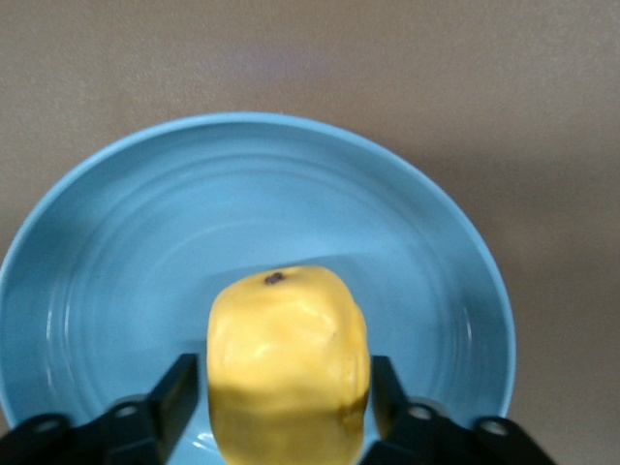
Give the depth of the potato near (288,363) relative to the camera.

4.5 inches

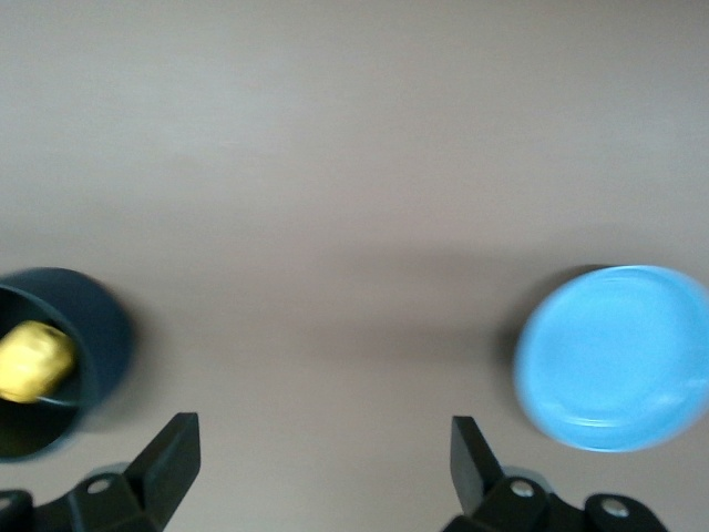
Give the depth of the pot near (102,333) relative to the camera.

15.5 inches

